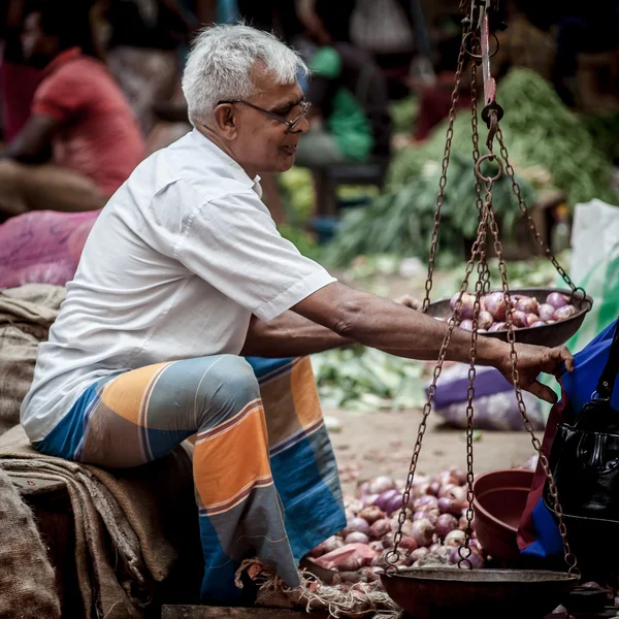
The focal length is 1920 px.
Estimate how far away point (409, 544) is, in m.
5.803
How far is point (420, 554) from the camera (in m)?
5.637
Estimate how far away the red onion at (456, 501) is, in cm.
631.2
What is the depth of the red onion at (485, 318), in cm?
519.1
